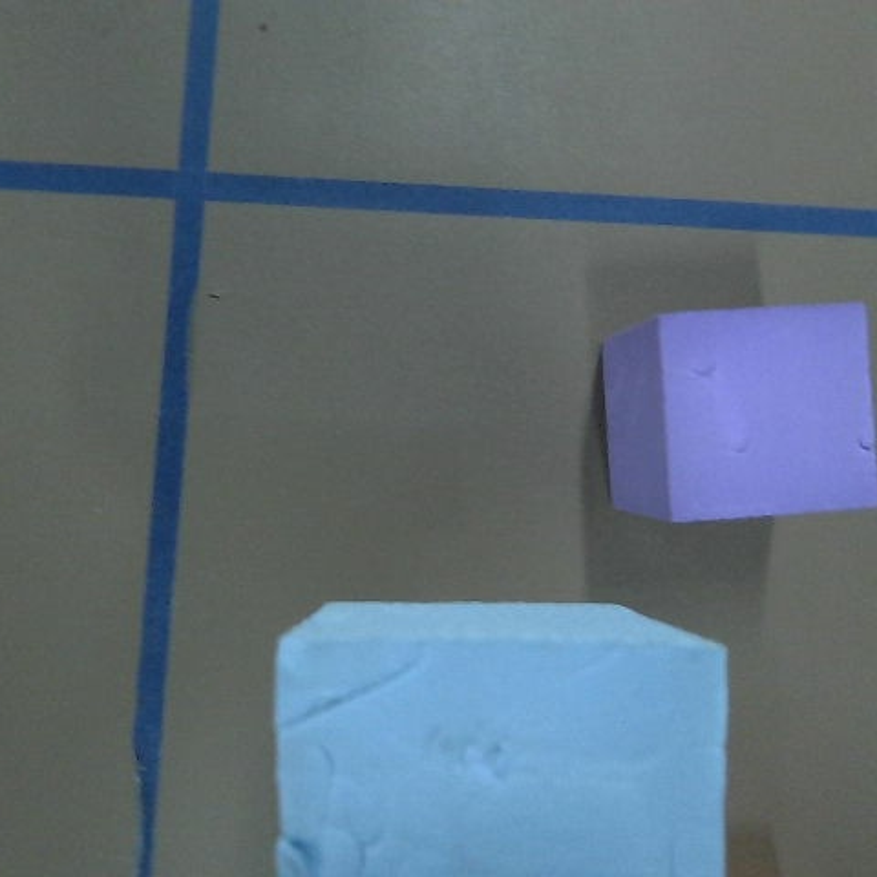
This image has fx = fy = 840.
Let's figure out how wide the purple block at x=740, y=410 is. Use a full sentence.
A grasp on the purple block at x=740, y=410 requires a jaw opening of about 0.078 m.
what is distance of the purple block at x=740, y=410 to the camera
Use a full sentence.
Looking through the camera, the purple block at x=740, y=410 is about 0.241 m away.
